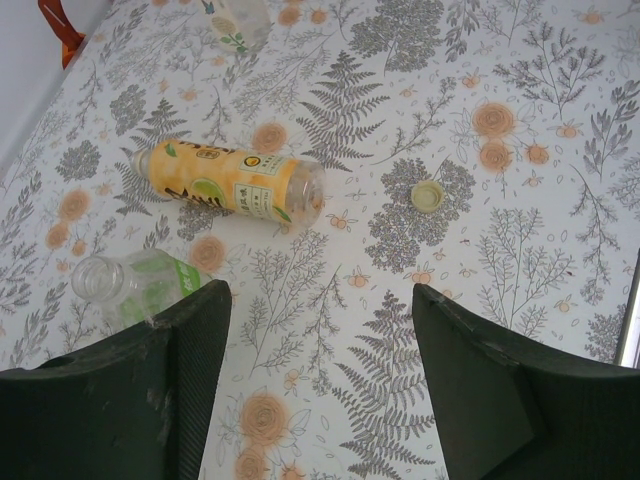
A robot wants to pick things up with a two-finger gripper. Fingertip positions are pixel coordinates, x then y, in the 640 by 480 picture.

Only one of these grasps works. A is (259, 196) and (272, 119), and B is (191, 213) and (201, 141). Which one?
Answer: B

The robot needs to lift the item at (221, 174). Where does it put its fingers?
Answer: [[220, 223], [231, 147]]

